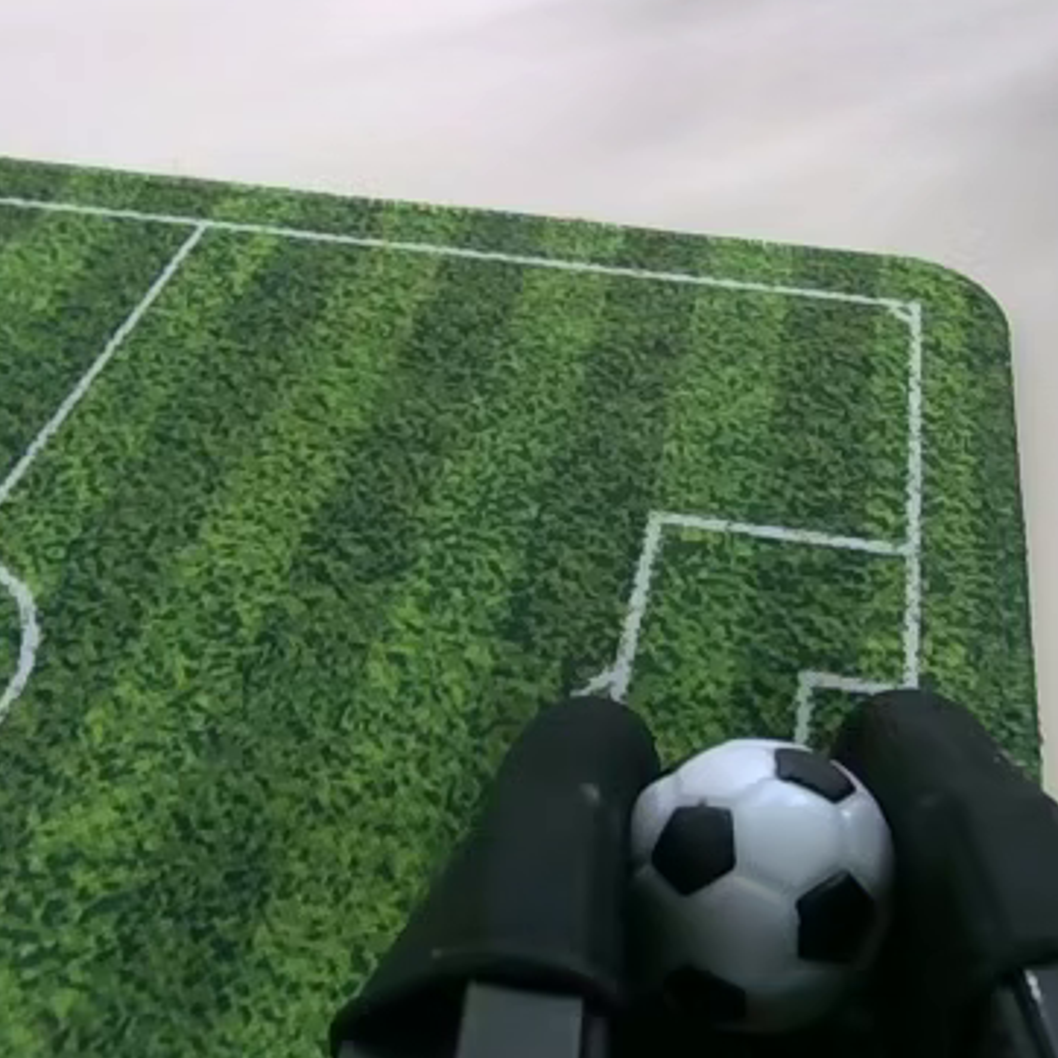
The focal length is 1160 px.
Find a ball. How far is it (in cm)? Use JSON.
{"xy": [758, 884], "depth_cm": 7.6}
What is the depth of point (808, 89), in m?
0.210
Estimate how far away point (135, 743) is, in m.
0.112
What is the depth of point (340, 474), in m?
0.139
